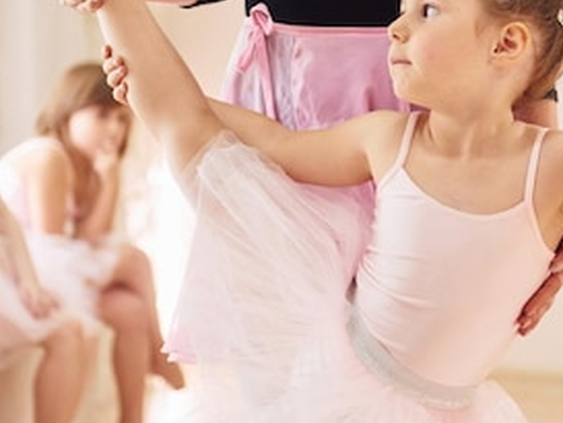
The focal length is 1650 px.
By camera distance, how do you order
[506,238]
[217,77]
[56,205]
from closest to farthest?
[506,238]
[56,205]
[217,77]

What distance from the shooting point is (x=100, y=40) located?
476 centimetres

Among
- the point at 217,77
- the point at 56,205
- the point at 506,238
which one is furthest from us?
the point at 217,77

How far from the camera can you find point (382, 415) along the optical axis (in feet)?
5.67

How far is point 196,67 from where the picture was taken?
543 cm

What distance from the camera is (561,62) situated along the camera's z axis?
5.90 ft

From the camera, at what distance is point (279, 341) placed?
1.79 meters

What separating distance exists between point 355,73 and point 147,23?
0.24m

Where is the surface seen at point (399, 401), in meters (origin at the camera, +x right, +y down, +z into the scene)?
(0.12, 0.20, 1.74)

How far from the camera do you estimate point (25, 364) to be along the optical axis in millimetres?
3934

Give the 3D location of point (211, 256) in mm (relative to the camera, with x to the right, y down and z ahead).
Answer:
(-77, 50, 1821)

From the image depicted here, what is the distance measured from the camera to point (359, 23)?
1850mm

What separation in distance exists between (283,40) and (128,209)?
3.05m

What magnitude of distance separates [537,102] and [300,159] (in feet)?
0.89

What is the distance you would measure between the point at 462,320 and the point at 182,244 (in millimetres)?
3447

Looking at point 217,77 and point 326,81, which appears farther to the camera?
point 217,77

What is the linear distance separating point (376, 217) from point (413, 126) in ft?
0.35

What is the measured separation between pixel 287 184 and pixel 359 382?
233 mm

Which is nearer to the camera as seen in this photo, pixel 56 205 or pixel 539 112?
pixel 539 112

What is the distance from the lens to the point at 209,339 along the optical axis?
5.96 ft

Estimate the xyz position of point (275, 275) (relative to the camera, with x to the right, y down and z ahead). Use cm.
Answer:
(-1, 7, 179)

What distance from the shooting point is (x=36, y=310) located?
12.3 feet

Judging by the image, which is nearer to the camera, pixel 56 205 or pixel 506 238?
pixel 506 238
